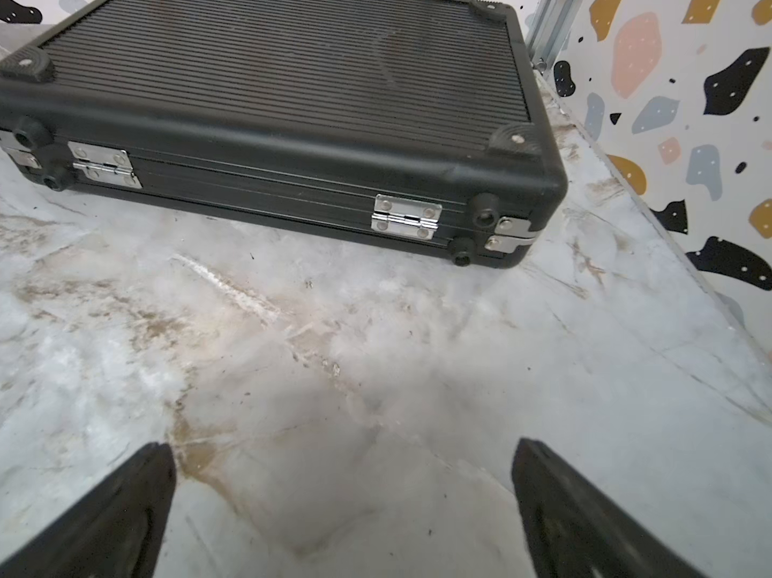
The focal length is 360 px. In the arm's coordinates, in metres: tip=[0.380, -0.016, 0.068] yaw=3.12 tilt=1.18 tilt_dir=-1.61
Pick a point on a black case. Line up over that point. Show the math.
Black case: pixel (340, 111)
Going straight down, the gripper lands at: (339, 500)
Offset right in the picture ~ -0.005 m
Offset up in the picture ~ 0.144 m
Picture right, in the arm's axes = (cos(yaw), sin(yaw)) = (cos(3.12), sin(3.12)) = (-1.000, 0.022)
Picture up, in the arm's axes = (-sin(yaw), cos(yaw)) = (-0.022, -1.000)
Move = offset right * picture right + offset up * picture up = -0.005 * (-1.000, 0.022) + 0.144 * (-0.022, -1.000) = (0.002, -0.144) m
Goal = tip + move = (0.380, -0.016) + (0.002, -0.144) = (0.382, -0.160) m
Length of the move = sqrt(0.002**2 + (-0.144)**2) = 0.144 m
Lined up to begin with (within 0.02 m)? 0.144 >= 0.02, so no
